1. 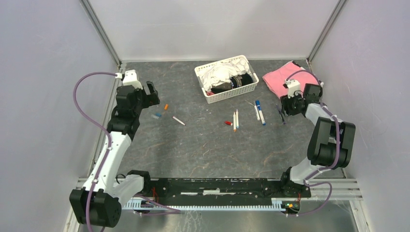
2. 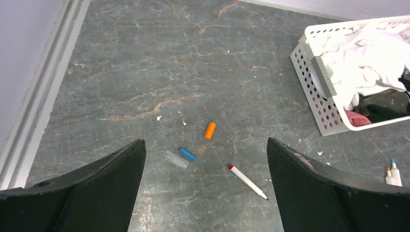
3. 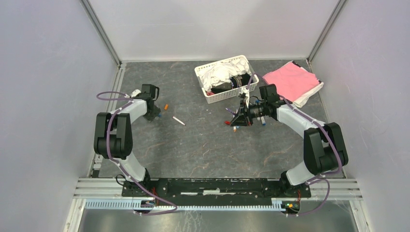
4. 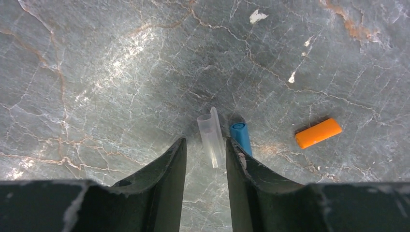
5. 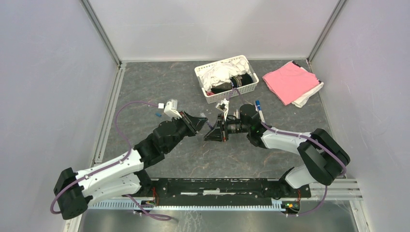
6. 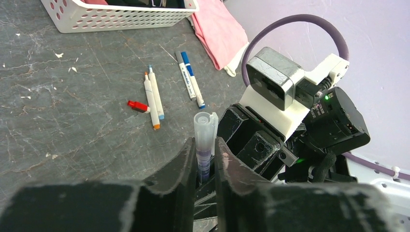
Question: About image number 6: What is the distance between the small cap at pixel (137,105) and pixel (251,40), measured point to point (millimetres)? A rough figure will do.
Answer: 589

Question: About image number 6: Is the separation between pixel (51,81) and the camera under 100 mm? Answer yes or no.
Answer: no

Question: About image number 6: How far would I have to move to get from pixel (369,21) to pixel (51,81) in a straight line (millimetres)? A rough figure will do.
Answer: 768

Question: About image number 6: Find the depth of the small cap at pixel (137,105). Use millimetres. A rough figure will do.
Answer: 357

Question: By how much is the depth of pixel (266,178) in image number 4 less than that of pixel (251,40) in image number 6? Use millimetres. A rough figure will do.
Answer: 716

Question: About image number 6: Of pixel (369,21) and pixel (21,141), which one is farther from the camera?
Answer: pixel (369,21)

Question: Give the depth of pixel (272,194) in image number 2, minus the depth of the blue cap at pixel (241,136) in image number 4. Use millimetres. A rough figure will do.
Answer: 218

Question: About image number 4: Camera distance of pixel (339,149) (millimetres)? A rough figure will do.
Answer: 171

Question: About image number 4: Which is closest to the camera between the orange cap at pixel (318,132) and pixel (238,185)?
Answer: pixel (238,185)

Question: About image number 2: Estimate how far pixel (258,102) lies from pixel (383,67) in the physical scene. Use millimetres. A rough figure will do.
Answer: 225

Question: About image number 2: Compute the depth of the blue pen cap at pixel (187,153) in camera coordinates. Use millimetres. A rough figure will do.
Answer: 355

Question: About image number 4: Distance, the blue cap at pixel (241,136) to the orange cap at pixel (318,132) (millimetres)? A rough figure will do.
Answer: 59

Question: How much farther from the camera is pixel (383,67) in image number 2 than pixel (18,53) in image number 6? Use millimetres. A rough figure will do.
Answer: 109

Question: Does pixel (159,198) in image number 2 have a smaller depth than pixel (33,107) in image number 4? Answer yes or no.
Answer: no

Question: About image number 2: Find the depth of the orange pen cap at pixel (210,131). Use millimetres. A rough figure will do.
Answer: 376

